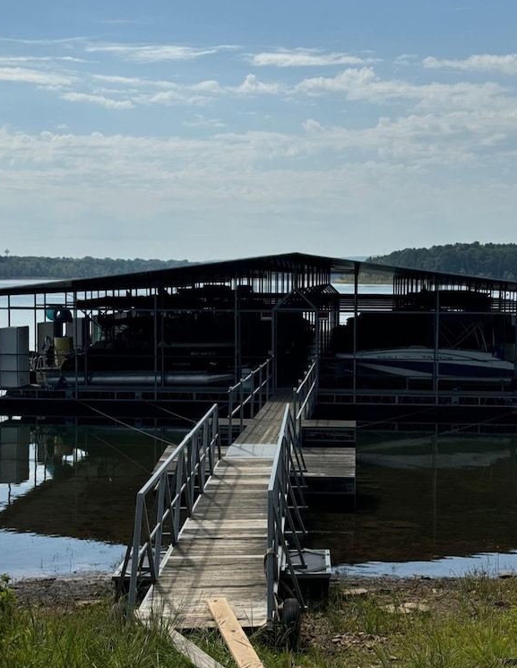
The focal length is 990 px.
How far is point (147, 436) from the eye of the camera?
73.7ft

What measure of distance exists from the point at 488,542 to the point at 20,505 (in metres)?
7.44

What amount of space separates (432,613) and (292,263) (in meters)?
18.1

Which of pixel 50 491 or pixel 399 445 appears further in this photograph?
pixel 399 445

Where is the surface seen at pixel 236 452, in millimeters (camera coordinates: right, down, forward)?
(-319, 1754, 14607)

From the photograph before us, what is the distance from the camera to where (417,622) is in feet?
28.5

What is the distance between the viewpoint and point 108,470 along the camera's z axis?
61.5ft

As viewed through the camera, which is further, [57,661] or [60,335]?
[60,335]

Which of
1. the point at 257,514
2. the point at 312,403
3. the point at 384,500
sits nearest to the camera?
the point at 257,514

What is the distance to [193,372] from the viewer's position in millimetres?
25372

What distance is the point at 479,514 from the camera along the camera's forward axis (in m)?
15.0

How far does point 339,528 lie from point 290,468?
113 cm

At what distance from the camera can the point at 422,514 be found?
14.9 meters

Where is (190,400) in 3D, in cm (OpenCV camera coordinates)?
(-169, 165, 2452)

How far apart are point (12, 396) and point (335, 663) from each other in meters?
18.9

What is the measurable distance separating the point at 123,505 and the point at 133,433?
752cm

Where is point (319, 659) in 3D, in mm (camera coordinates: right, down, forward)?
(450, 2402, 7252)

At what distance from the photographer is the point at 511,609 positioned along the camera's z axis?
355 inches

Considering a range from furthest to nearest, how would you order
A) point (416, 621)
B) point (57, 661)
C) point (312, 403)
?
point (312, 403)
point (416, 621)
point (57, 661)

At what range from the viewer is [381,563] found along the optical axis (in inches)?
477

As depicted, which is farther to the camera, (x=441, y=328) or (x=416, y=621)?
(x=441, y=328)

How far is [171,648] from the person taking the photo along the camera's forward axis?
262 inches

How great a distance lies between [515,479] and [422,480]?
5.80 ft
